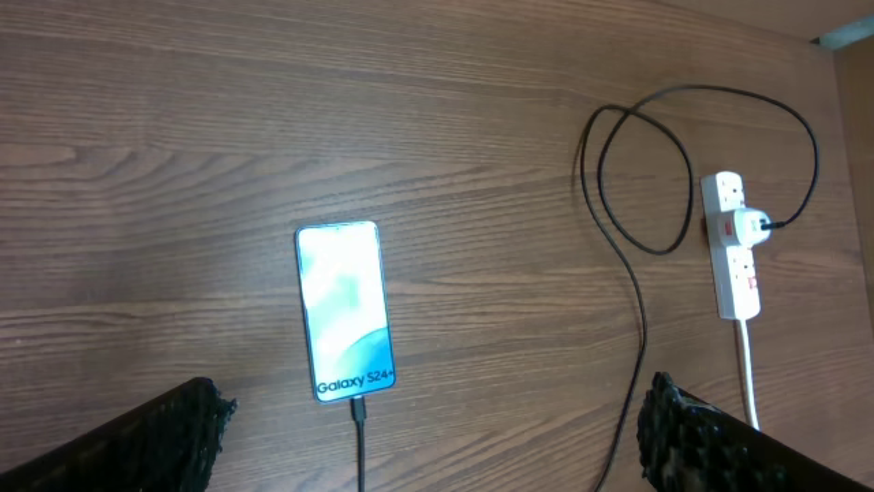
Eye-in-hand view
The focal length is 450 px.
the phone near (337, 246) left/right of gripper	Left.
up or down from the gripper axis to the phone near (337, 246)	Down.
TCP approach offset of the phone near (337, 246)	296 mm.
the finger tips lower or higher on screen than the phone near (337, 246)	Lower.
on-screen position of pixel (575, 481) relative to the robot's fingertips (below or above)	Below.
